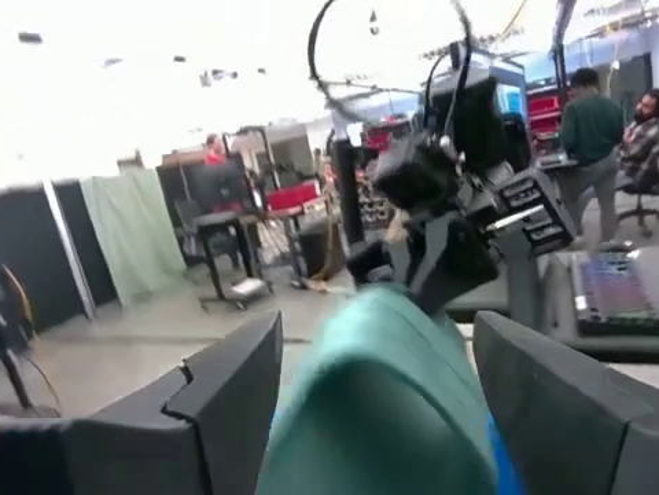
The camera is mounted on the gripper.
How far into the scene is point (x=529, y=387), counting from the camera (m)? Just the number. 0.080
At what distance from the camera does point (x=493, y=212) appear (m)? Just the number. 0.302
Quick one: depth of point (x=262, y=351) (m)? Just the number. 0.086
Please report the distance between the lens and point (x=206, y=469). Answer in m. Just the number. 0.062
